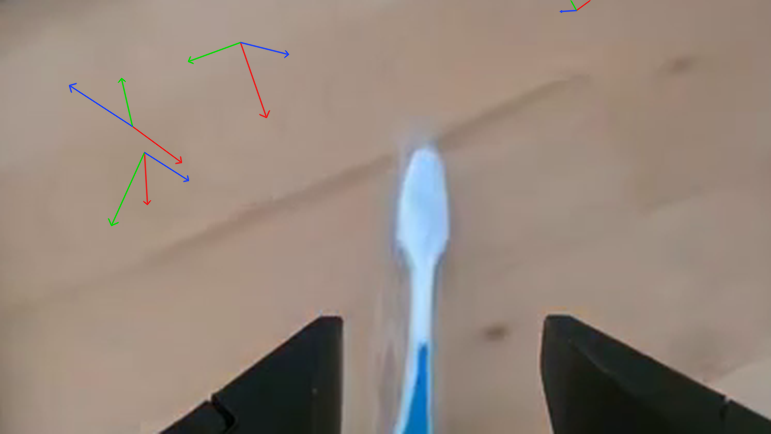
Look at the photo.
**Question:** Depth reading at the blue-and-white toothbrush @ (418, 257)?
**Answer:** 7.3in

